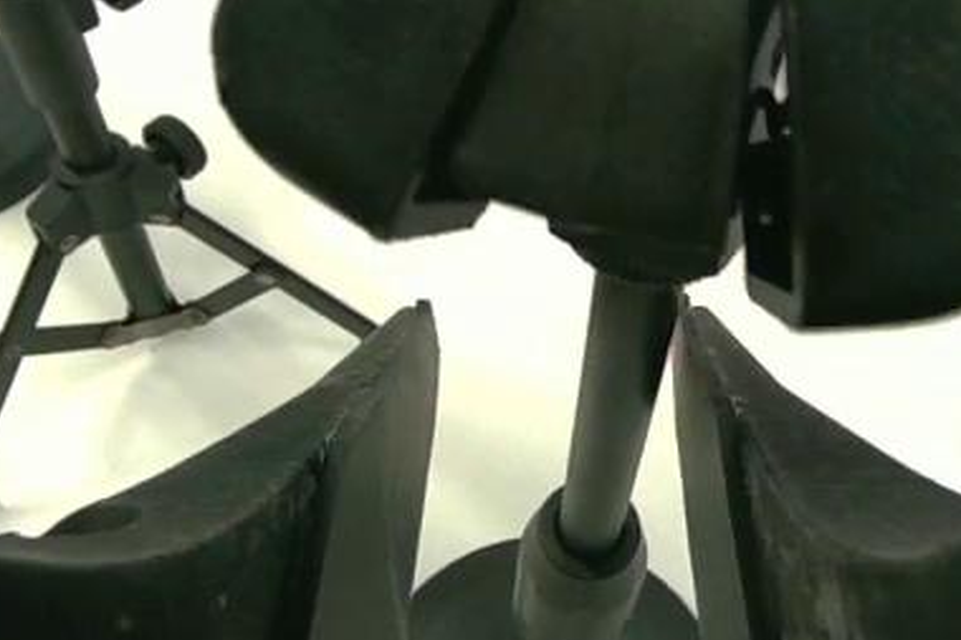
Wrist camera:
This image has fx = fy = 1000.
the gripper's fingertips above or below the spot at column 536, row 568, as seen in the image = above
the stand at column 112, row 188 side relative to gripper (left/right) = left
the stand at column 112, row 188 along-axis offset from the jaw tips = 0.109 m
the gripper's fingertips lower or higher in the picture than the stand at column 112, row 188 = lower
